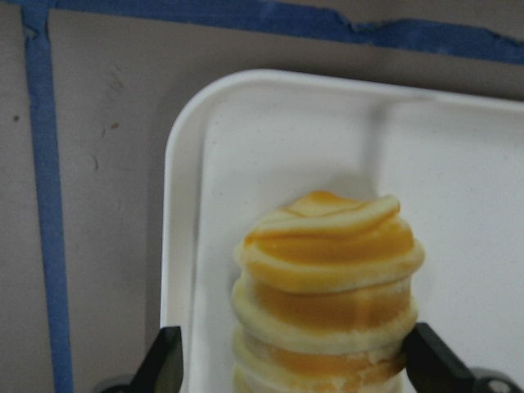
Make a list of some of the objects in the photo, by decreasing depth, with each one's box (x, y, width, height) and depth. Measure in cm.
white plastic tray: [161, 70, 363, 323], 14.4 cm
blue tape: [22, 0, 51, 393], 13.4 cm
blue tape: [56, 0, 468, 64], 13.1 cm
yellow pancake stack: [232, 192, 192, 201], 12.2 cm

